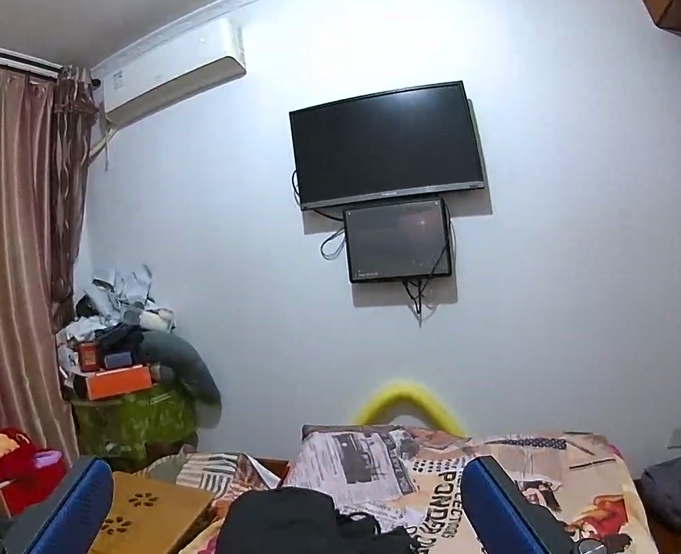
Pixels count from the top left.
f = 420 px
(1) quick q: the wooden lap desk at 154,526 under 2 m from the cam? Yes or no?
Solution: Yes
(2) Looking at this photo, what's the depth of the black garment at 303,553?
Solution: 0.459 m
